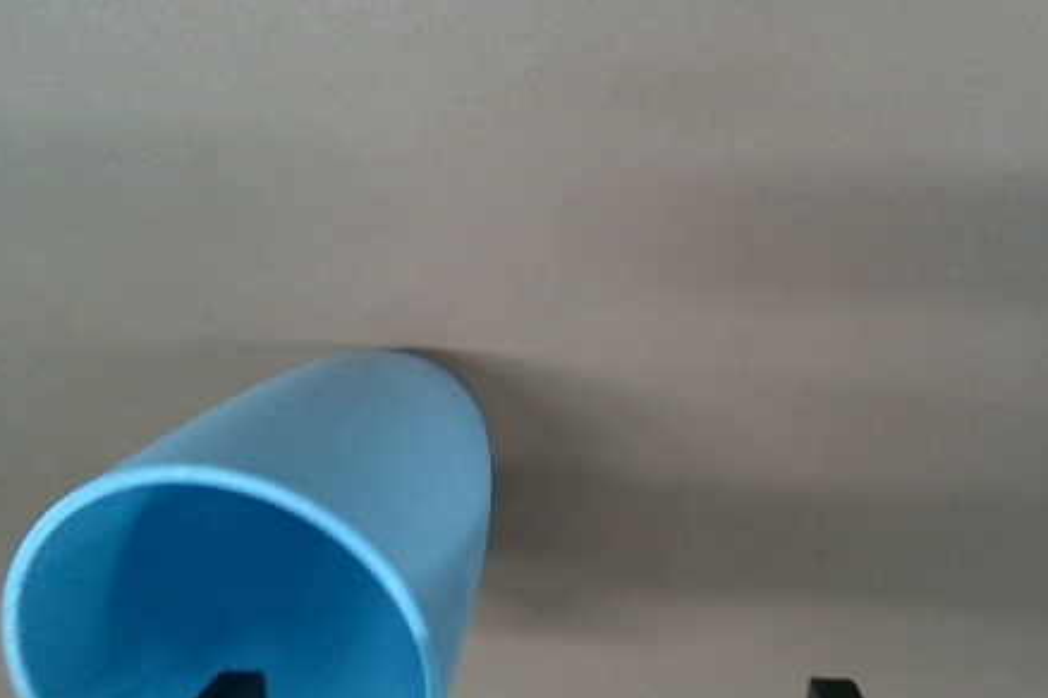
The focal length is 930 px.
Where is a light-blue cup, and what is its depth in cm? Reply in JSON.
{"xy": [295, 539], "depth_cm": 24.3}
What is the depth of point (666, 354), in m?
0.247
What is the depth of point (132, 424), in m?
0.265
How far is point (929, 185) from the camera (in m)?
0.229
